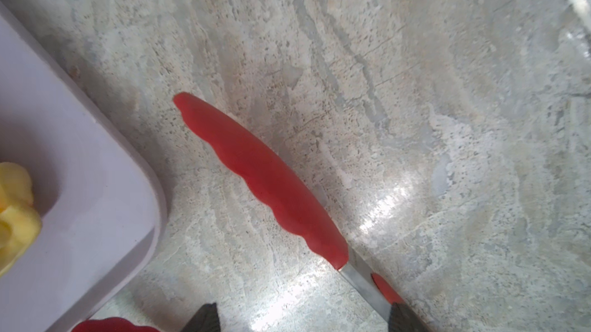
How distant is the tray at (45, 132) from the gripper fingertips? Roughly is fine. It's 0.14 metres.
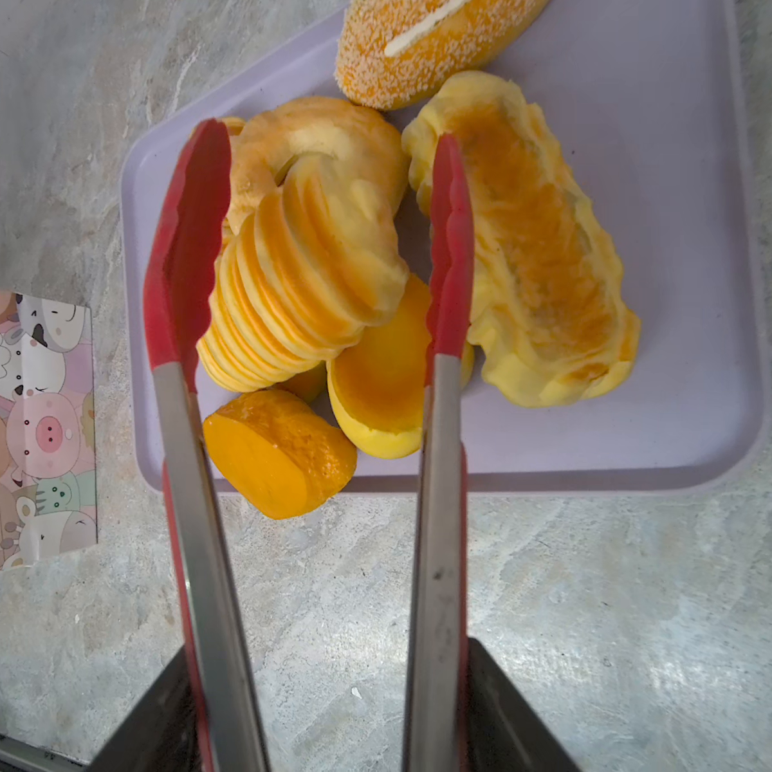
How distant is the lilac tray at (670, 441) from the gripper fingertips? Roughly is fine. It's 0.18 metres.
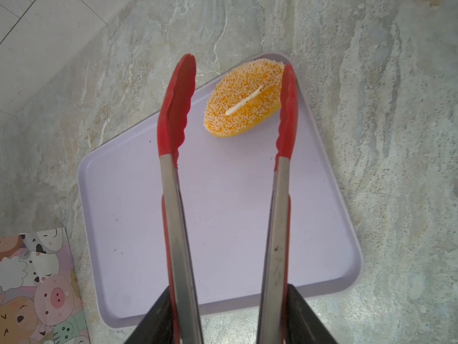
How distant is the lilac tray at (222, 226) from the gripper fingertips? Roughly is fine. It's 0.16 metres.
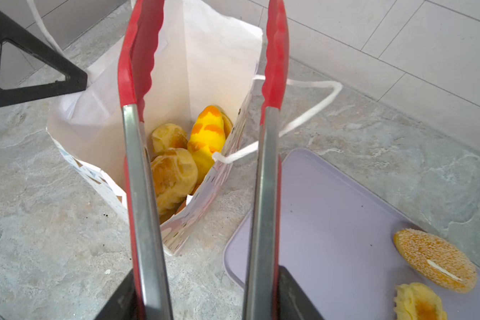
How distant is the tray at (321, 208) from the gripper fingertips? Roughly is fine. It's 0.40 metres.
